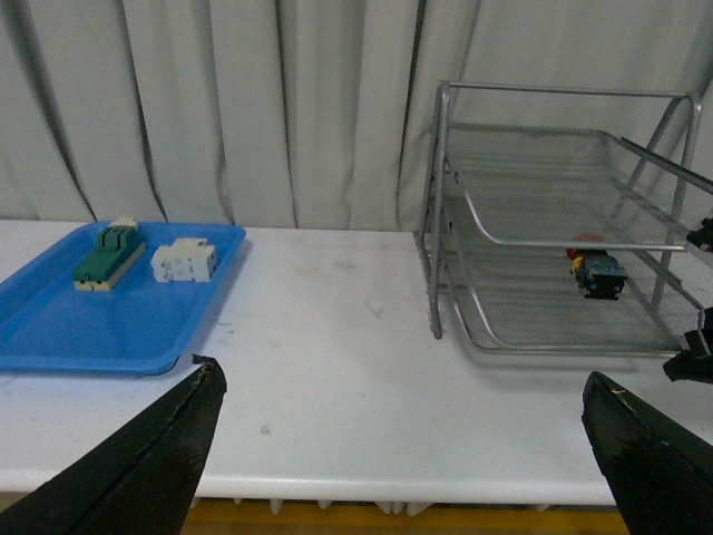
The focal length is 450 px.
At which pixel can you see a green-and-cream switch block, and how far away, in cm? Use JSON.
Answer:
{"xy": [108, 253], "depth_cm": 64.0}

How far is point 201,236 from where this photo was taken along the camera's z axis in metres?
0.71

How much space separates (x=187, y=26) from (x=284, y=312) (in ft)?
1.30

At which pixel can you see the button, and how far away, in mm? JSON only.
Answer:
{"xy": [595, 272], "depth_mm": 518}

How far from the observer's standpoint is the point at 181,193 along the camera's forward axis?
71.7 cm

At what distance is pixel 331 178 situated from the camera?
2.337 feet

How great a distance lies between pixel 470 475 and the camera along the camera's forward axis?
0.37 metres

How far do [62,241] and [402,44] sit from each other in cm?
56.6

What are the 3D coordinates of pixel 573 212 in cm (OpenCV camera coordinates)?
(33.6, -9.6, 68.6)

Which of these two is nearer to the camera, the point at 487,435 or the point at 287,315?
the point at 487,435

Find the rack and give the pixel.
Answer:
(534, 167)

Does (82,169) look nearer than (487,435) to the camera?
No

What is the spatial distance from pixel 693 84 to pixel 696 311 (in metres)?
0.35

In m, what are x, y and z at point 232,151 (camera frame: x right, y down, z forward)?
(-0.187, -0.186, 0.669)

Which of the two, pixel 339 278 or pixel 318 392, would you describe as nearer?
pixel 318 392

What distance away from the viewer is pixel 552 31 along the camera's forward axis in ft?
1.91

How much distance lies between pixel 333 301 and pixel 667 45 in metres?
0.56

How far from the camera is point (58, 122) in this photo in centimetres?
67.8

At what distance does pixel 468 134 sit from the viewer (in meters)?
0.64

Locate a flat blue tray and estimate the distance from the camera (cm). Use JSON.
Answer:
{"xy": [67, 324], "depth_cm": 53.6}

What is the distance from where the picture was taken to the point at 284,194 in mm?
716

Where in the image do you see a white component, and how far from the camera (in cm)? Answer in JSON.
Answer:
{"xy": [183, 260], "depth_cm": 61.1}
